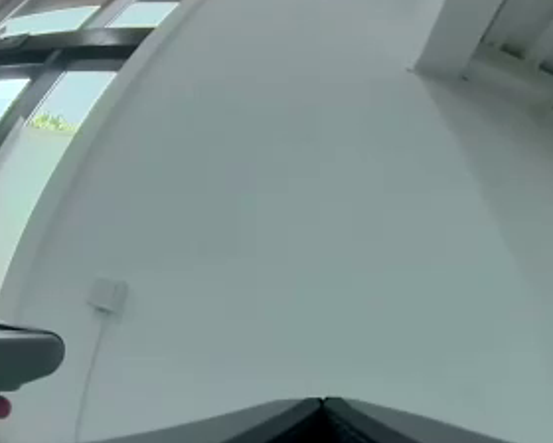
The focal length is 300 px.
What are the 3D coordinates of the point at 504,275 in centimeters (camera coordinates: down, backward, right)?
(15.5, -73.8, 68.9)

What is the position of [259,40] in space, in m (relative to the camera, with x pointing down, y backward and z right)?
(-0.765, -1.194, -0.088)

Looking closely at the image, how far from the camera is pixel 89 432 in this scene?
59.3 centimetres

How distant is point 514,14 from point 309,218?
1.306 metres

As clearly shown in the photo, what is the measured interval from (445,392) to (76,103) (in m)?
2.178

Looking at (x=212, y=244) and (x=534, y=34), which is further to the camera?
(x=534, y=34)

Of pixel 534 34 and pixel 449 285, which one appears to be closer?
pixel 449 285

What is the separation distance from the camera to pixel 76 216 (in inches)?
33.52

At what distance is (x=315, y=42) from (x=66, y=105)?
1.444 meters

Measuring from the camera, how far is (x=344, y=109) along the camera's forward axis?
3.313ft

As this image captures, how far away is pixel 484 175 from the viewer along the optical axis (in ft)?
2.951

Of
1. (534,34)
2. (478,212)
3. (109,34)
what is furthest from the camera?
(109,34)

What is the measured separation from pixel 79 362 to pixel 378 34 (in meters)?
1.665

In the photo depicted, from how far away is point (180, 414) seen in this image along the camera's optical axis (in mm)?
616

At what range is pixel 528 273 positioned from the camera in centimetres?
73.7

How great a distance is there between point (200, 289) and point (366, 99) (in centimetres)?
85.7

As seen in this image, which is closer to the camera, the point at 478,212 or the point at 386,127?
the point at 478,212

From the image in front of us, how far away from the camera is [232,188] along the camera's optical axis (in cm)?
87.2

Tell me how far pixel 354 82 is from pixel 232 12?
72.7 cm

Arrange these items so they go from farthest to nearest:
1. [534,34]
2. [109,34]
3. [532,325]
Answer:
[109,34] → [534,34] → [532,325]

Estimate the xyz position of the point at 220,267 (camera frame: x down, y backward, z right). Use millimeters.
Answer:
(118, -772, -147)

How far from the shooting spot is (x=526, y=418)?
21.59 inches

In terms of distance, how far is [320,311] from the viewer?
71.4 cm
